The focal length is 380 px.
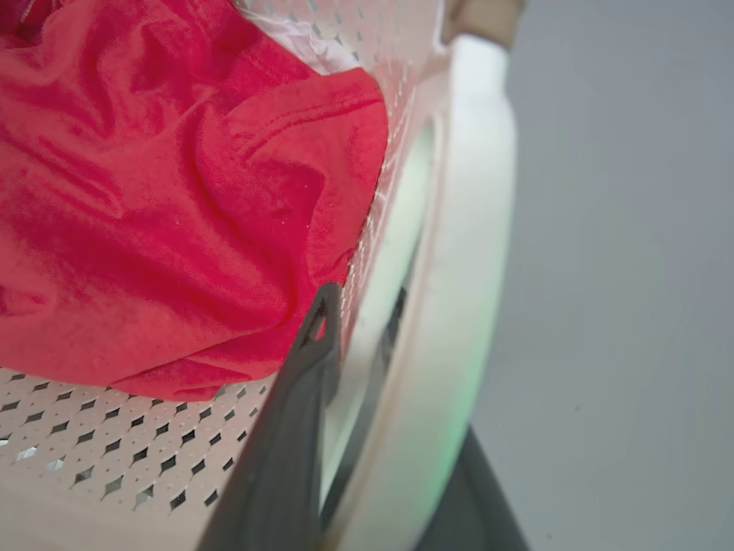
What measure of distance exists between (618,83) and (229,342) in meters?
0.418

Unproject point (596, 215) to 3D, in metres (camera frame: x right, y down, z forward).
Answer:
(0.223, -0.059, 0.372)

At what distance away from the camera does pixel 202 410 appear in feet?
0.653

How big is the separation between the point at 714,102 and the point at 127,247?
20.32 inches

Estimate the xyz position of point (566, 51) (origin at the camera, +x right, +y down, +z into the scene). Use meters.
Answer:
(0.191, -0.214, 0.360)

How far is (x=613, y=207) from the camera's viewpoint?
0.372m

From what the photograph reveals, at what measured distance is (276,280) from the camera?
194mm

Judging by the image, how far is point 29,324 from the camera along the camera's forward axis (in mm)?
164

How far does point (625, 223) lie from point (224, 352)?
38.3cm

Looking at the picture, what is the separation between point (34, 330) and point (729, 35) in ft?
1.973

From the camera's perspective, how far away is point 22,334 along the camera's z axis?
0.164 m

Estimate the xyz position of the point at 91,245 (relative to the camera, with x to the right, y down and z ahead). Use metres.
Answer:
(-0.133, -0.015, 0.176)

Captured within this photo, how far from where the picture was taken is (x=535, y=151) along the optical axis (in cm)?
36.9

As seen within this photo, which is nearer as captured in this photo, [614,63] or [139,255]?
[139,255]

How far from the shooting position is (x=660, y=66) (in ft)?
1.184

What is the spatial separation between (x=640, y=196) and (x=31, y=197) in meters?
0.473

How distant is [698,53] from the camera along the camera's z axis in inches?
14.16

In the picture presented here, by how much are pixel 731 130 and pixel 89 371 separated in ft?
1.831

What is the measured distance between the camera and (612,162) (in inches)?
14.53

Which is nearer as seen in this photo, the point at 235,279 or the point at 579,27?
the point at 235,279
